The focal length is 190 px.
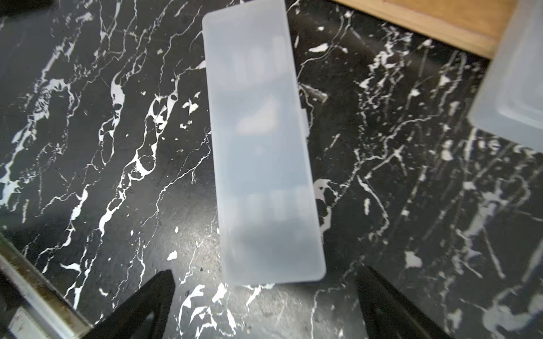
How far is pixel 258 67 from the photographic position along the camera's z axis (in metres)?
0.16

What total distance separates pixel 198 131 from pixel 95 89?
0.433ft

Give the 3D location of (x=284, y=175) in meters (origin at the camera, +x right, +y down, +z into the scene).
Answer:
(0.016, 0.003, 0.149)

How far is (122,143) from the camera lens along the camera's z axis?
0.625 feet

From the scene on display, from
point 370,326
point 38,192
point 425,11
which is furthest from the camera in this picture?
point 38,192

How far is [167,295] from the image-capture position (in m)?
0.09

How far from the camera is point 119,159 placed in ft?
0.62

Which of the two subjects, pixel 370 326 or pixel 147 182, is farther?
pixel 147 182

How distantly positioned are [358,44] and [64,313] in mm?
354

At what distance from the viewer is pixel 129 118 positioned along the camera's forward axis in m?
0.19

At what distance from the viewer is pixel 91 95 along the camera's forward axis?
205 mm

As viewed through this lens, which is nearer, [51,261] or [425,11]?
[425,11]

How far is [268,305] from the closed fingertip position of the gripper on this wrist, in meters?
0.07

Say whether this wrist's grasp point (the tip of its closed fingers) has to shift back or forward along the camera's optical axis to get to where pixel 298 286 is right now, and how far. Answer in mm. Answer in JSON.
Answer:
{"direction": "forward", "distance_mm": 51}

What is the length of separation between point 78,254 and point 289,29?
0.28 metres

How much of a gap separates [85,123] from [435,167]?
1.070 feet

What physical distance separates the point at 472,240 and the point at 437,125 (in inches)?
3.15

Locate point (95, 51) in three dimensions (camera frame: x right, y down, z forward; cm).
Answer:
(-18.9, -12.6, 21.2)

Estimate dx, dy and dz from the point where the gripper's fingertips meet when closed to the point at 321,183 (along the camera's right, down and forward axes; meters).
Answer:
(0.046, -0.041, 0.058)

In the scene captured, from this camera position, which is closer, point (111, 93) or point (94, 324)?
point (94, 324)

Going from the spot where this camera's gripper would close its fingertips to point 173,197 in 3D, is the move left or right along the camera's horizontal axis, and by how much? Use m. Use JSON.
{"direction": "left", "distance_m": 0.083}

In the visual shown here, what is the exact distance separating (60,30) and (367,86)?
13.66 inches

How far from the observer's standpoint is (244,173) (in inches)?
6.05

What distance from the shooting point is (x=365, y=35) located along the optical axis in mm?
164

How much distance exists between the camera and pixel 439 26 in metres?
0.14

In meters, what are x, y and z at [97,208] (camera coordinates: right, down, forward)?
(-0.162, 0.034, 0.185)

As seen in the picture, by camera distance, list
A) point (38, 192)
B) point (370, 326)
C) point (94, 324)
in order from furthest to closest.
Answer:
point (38, 192) > point (94, 324) > point (370, 326)
